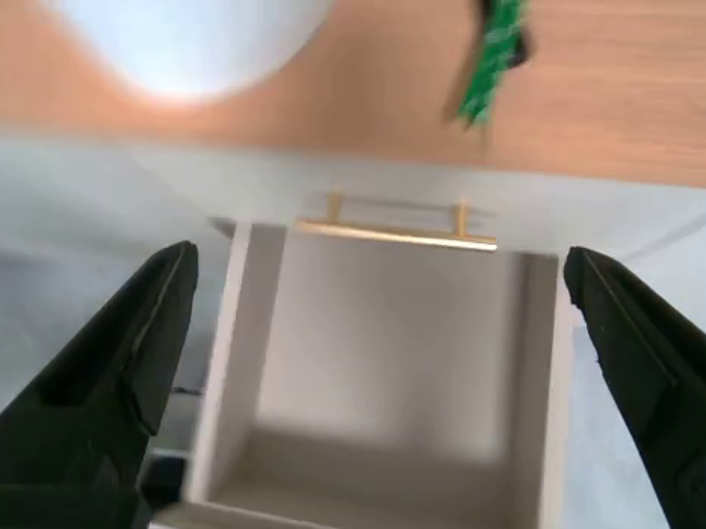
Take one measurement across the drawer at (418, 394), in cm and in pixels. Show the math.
True size: about 34.4 cm
Edges: (210, 373), (565, 410)
Apparent size = sqrt((565 - 210)^2 + (410 - 373)^2) = 357 px
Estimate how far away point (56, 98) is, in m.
0.247
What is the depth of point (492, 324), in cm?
63.0
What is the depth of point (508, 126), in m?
0.222
